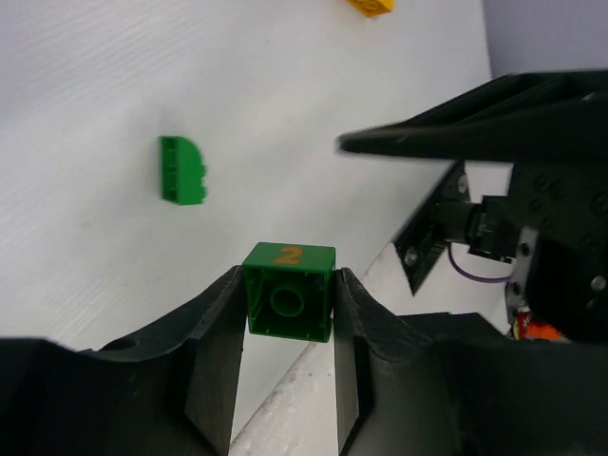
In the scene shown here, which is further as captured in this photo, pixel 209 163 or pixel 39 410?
pixel 209 163

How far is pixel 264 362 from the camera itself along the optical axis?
38.3cm

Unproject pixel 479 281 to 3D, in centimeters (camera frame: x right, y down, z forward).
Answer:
(36.0, 9.6, 74.3)

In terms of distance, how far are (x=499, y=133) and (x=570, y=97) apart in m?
0.045

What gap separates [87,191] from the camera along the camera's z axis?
9.55 inches

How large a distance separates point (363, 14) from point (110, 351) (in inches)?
16.21

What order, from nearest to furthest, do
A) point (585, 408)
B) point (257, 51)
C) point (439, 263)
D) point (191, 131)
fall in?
point (585, 408) < point (191, 131) < point (257, 51) < point (439, 263)

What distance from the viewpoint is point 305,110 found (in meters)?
0.353

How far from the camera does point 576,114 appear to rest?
0.098 m

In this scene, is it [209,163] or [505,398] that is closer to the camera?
[505,398]

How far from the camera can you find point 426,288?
0.593 meters

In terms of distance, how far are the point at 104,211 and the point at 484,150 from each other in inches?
9.30

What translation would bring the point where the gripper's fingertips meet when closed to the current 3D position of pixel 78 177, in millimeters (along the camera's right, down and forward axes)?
(-138, -54, 88)

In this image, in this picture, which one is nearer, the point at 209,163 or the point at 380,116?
the point at 209,163

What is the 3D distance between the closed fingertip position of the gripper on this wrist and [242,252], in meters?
0.193

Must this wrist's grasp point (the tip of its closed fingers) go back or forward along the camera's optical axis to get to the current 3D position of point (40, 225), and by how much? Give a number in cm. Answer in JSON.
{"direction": "forward", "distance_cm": 7.9}

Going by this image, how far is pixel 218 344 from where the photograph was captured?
3.73 inches

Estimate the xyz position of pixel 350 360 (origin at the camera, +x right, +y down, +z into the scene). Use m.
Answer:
(0.011, 0.029, 0.084)

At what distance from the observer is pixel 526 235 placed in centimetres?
16.6

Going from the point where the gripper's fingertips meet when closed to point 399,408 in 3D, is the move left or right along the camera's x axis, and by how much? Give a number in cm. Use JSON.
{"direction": "right", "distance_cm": 2.0}

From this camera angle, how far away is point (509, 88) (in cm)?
14.4

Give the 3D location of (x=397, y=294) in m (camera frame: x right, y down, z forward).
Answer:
(0.140, 0.087, 0.535)

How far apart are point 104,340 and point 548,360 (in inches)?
11.64

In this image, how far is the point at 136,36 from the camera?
0.800 ft

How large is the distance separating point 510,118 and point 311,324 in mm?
93

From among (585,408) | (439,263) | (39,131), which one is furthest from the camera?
(439,263)

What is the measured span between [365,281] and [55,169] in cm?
35.6
